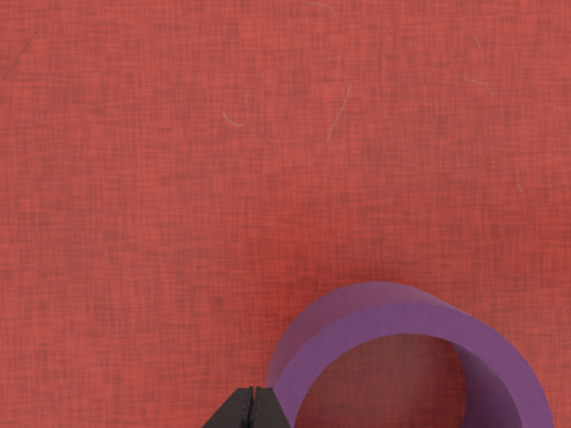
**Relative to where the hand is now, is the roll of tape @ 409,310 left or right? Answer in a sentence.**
Measured against the claw, the roll of tape @ 409,310 lies right.

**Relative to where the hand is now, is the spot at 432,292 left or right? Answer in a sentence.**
Measured against the claw, the spot at 432,292 lies right.

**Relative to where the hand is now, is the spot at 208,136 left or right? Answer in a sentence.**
Measured against the claw, the spot at 208,136 lies left.

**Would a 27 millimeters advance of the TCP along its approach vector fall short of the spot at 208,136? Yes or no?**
yes

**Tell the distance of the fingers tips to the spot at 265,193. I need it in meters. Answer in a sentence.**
The separation between the fingertips and the spot at 265,193 measures 0.094 meters.

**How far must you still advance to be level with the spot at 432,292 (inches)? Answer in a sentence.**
Ignoring sideways offset, the spot at 432,292 is ahead of the fingertips along the approach axis by 2.6 inches.

